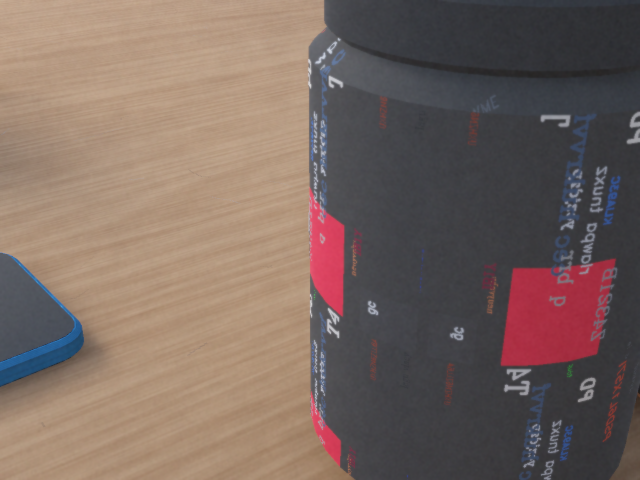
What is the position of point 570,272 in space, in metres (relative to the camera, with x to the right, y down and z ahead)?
(0.049, 0.006, 0.159)

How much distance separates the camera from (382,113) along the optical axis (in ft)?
0.505

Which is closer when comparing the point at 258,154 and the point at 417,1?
the point at 417,1

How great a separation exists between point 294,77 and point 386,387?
36.7 centimetres

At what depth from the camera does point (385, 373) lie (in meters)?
0.180

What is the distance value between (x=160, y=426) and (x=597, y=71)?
0.150 m

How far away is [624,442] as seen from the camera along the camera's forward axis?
20.3 centimetres

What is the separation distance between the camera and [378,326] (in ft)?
0.577

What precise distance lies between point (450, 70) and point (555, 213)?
1.30 inches

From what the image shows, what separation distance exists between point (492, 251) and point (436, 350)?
27mm

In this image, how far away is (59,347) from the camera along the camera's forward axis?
0.250 metres

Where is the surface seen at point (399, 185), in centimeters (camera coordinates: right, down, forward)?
(1.5, -1.1, 15.8)

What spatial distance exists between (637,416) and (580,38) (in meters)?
0.133

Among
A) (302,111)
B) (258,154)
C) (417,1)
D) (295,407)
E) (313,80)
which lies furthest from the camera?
(302,111)

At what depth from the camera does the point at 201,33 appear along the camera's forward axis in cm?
62.0

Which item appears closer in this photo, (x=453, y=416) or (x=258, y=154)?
(x=453, y=416)

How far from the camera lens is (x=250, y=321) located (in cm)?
27.4

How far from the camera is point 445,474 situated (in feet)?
0.606

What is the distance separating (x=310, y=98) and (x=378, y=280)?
4.3cm

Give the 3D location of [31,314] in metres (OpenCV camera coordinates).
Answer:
(-0.093, 0.024, 0.263)

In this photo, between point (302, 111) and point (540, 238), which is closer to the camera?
point (540, 238)

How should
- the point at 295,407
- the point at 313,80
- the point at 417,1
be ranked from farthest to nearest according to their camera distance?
the point at 295,407 > the point at 313,80 > the point at 417,1

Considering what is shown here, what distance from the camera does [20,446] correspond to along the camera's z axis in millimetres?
221
